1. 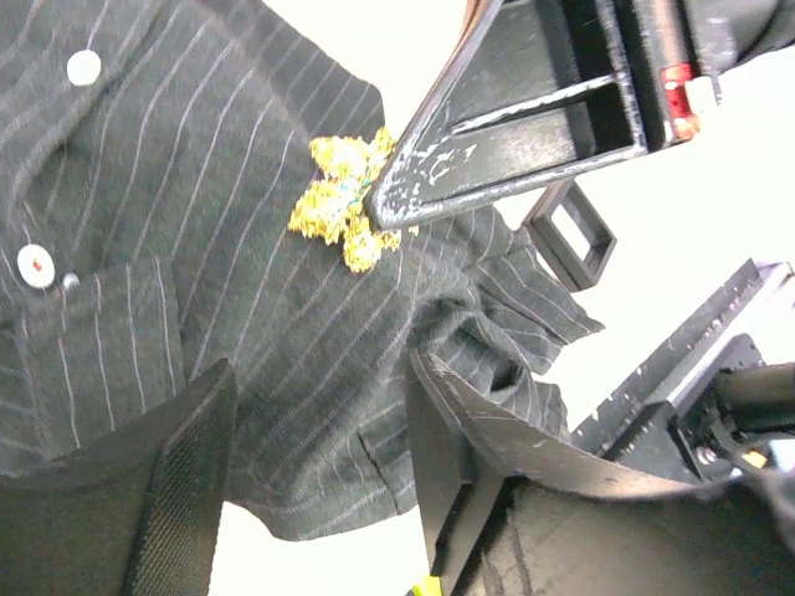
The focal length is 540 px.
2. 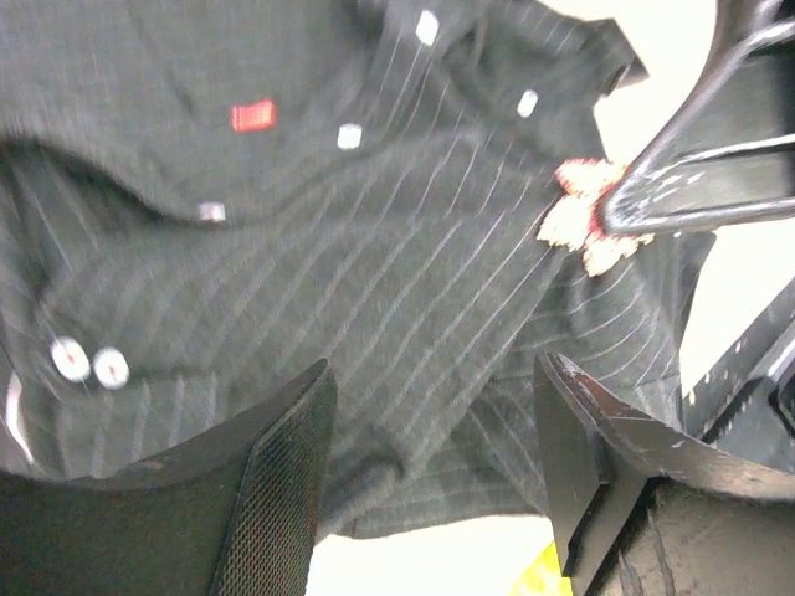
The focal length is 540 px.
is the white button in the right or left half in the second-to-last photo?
left
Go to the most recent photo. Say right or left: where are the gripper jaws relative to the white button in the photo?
right
